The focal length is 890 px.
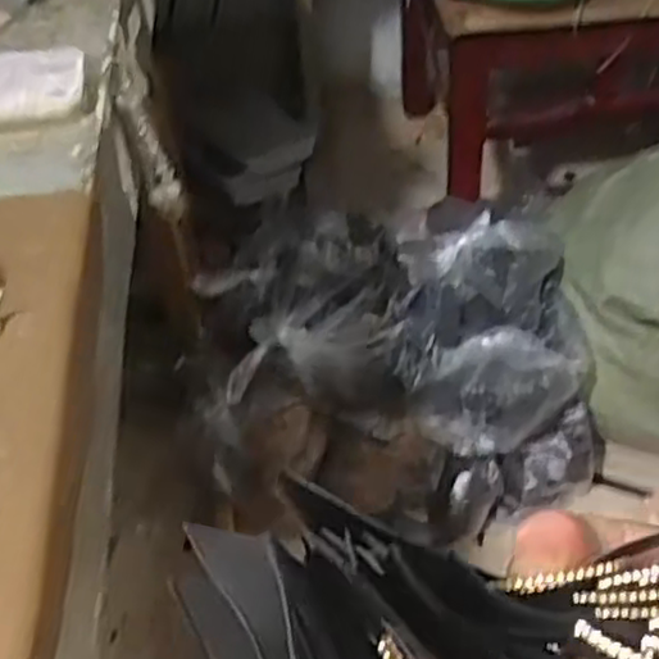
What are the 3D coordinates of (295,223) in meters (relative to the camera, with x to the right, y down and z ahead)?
(-0.049, -0.157, 1.369)

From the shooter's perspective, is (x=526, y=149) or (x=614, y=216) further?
(x=526, y=149)

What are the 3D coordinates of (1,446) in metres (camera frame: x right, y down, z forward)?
(-0.147, 0.054, 0.408)

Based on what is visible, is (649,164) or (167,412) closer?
(649,164)

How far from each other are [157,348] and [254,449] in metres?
0.216

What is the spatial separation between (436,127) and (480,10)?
0.722 metres

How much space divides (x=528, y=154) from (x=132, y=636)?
3.349 feet

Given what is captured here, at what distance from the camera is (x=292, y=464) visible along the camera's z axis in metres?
1.129

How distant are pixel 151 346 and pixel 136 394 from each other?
7.2 centimetres

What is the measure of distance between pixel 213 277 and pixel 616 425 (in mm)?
603

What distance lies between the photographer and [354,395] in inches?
45.43

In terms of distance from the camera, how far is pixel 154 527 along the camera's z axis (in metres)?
1.268

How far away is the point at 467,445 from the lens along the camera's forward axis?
3.662ft

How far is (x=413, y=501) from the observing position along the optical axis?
1.151m

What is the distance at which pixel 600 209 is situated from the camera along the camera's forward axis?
1.163 meters

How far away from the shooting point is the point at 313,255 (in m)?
1.339

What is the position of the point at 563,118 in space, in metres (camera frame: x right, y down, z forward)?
(0.344, -0.306, 1.312)

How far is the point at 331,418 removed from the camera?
115.4cm

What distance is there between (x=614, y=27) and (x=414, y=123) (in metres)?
0.744

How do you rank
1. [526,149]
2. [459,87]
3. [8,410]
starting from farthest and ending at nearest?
[526,149], [459,87], [8,410]

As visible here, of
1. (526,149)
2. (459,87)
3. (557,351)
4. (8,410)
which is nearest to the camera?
(8,410)

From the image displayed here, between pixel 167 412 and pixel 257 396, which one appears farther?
pixel 167 412

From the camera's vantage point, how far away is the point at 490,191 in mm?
1669
